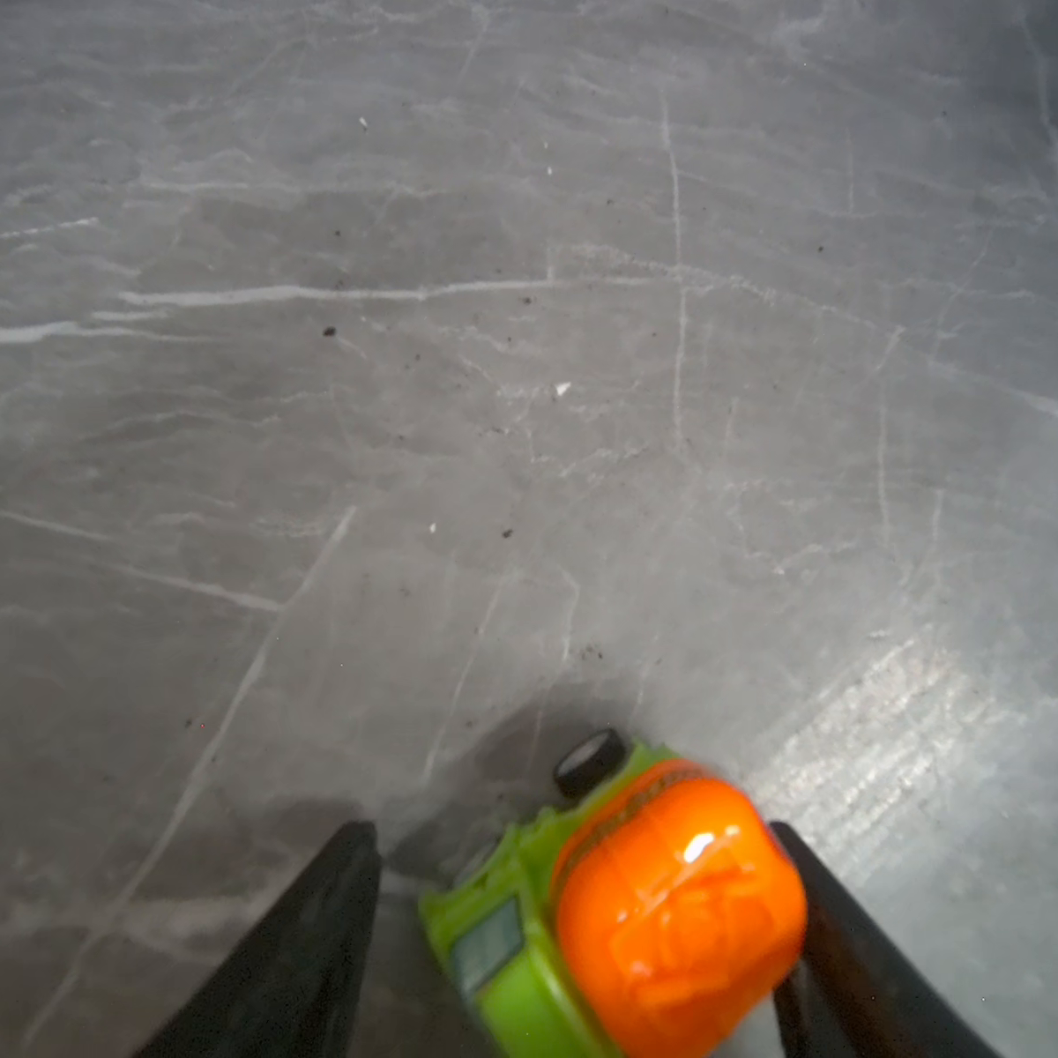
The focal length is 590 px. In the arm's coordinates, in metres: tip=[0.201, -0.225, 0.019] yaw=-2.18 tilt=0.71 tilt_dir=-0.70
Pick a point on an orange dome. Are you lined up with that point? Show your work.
Orange dome: pixel (665, 906)
Where the gripper would land if lowered vertically: (561, 860)
Offset right in the image ≈ 0.009 m
Offset up in the image ≈ 0.003 m
Image right, in the arm's axes = (cos(yaw), sin(yaw)) = (cos(-2.18), sin(-2.18)) = (-0.572, -0.820)
Image up, in the arm's axes = (-sin(yaw), cos(yaw)) = (0.820, -0.572)
Move = offset right × image right + offset up × image up = 0.009 × (-0.572, -0.820) + 0.003 × (0.820, -0.572) = (-0.003, -0.009) m
Target = tip + move = (0.201, -0.225) + (-0.003, -0.009) = (0.198, -0.234) m
Distance to move = √((-0.003)² + (-0.009)²) = 0.009 m
Lined up (within 0.02 m)? 0.009 < 0.02, so yes
